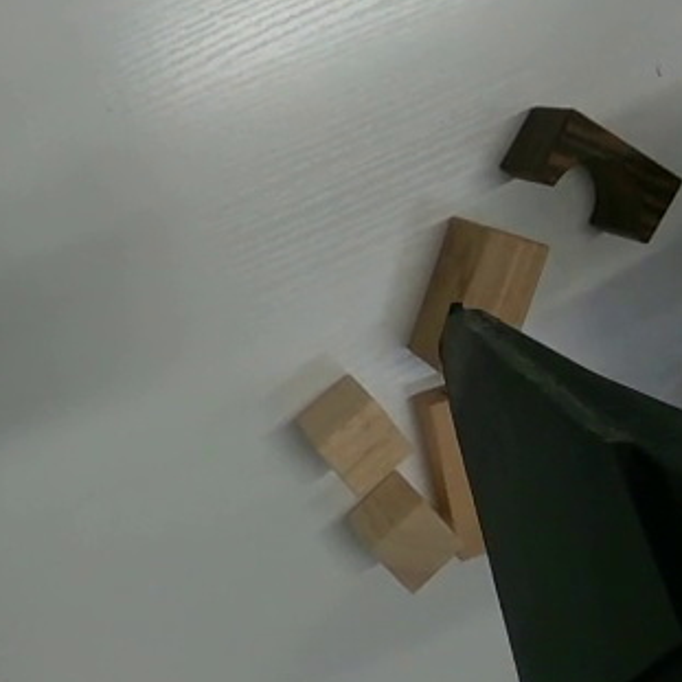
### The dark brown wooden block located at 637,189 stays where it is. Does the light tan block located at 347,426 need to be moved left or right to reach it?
right

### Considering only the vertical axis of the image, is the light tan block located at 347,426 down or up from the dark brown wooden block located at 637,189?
down

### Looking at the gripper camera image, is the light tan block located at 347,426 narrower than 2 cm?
No.

